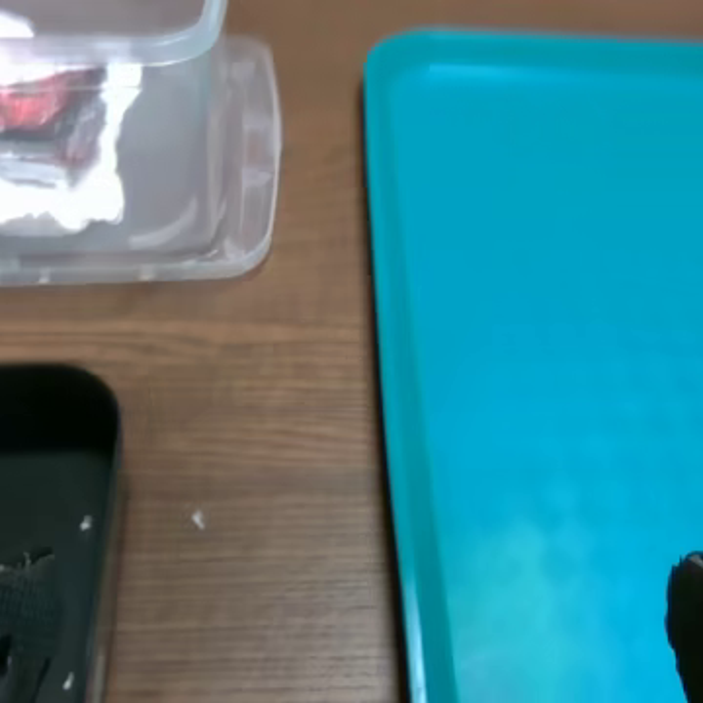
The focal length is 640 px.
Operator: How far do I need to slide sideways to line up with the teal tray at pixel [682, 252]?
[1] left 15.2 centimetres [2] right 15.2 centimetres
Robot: [2]
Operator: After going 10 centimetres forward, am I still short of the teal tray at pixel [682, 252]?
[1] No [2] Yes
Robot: [2]
